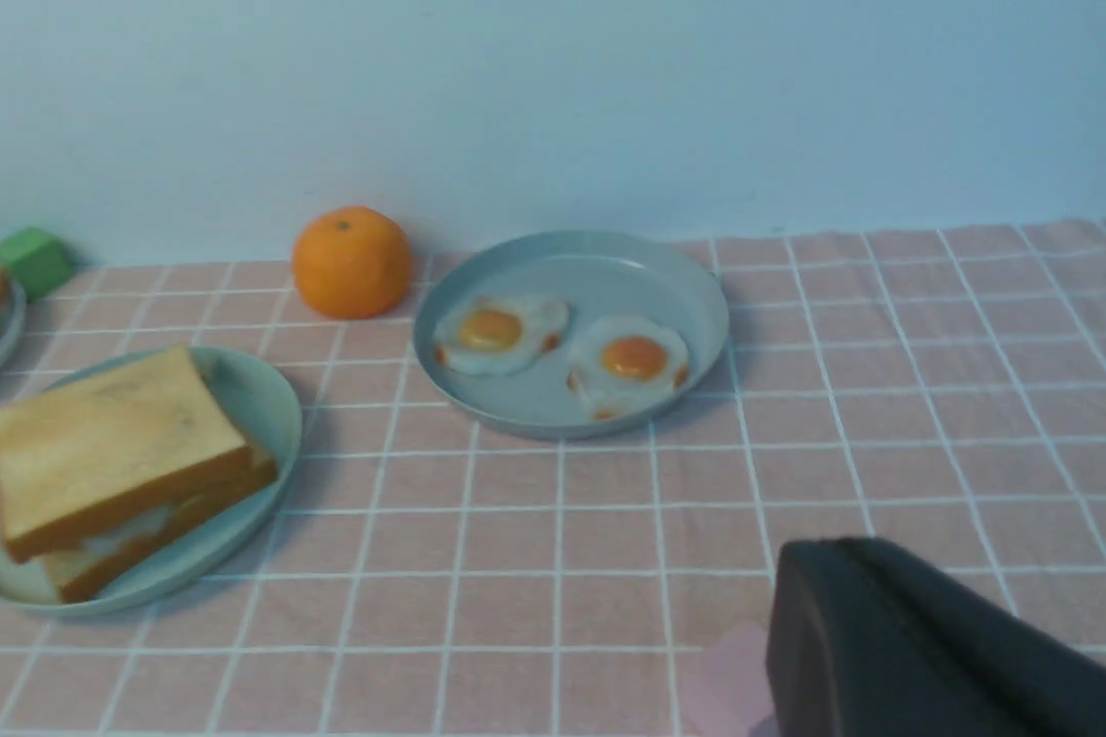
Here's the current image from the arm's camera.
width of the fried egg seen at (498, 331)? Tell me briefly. The width across the fried egg seen at (498, 331) works out to 7.8 cm.
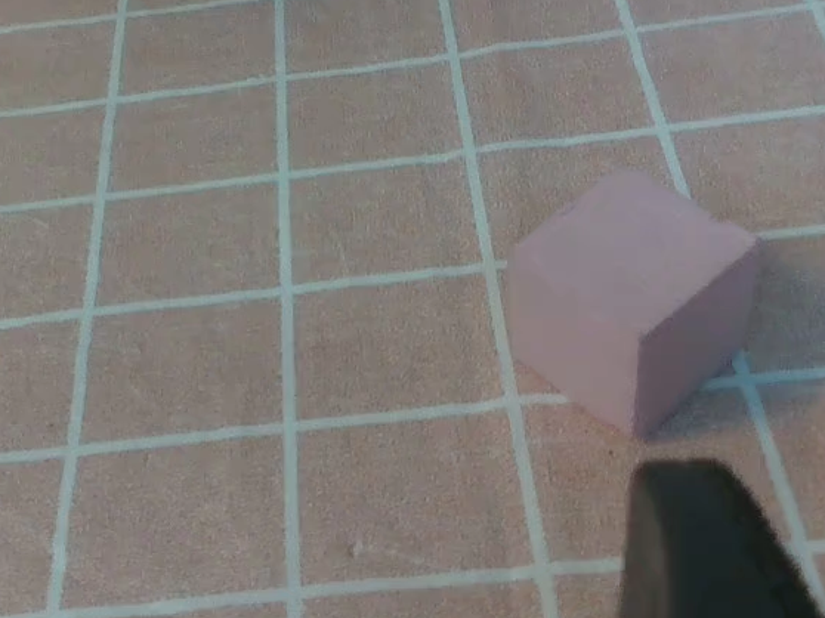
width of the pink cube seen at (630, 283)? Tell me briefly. The width across the pink cube seen at (630, 283) works out to 4.7 cm.
